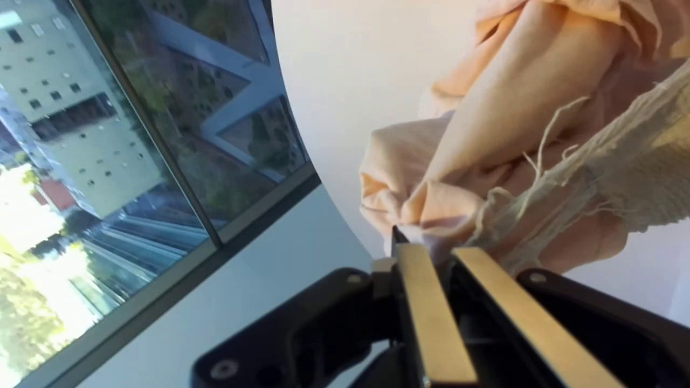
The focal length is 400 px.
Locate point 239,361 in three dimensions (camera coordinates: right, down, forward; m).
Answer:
(-0.023, 0.035, 0.083)

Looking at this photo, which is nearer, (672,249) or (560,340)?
(560,340)

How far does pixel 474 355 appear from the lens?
0.086 m

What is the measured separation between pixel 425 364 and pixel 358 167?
543mm

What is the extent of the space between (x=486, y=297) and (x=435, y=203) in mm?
52

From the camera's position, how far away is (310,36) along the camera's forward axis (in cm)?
51.6

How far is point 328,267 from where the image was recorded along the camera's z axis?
1594 millimetres

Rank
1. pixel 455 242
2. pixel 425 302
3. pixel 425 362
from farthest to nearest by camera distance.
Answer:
pixel 455 242, pixel 425 302, pixel 425 362

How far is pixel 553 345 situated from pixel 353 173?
0.549 metres

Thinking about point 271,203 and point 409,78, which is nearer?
point 409,78

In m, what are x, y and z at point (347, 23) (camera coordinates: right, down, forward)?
(0.000, -0.203, 0.466)

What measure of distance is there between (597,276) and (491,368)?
0.437 metres

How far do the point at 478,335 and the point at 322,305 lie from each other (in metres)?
0.045

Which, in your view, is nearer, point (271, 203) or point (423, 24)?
point (423, 24)

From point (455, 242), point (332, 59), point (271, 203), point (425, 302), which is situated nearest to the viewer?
point (425, 302)

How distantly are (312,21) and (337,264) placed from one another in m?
1.202

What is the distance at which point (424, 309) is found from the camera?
0.096 meters

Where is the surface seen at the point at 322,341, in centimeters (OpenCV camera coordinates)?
(-0.6, 3.8, 10.4)

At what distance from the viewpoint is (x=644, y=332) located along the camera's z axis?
0.318ft

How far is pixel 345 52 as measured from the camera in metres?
0.493

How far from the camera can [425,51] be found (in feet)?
1.380

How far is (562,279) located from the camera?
120 mm

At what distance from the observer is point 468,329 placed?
119mm
